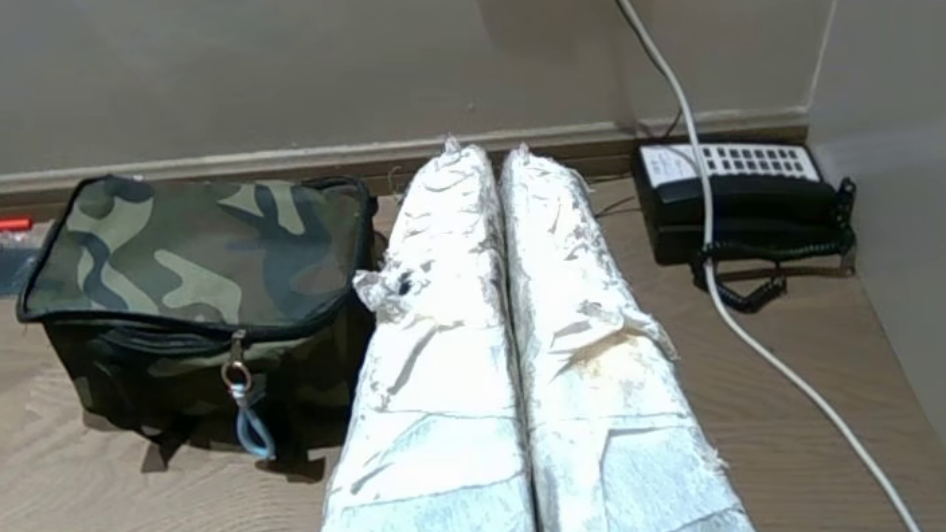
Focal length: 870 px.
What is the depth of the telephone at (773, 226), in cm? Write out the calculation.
True size ≈ 21.6 cm
Edges: (646, 229), (849, 225)
Size in the image = √((849 - 646)² + (229 - 225)²) = 203 px
Distance = focal length · true size / size in the image = 870 · 21.6 / 203 = 92.6 cm
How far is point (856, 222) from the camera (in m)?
0.94
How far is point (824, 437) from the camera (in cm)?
81.3
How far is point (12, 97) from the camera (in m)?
1.01
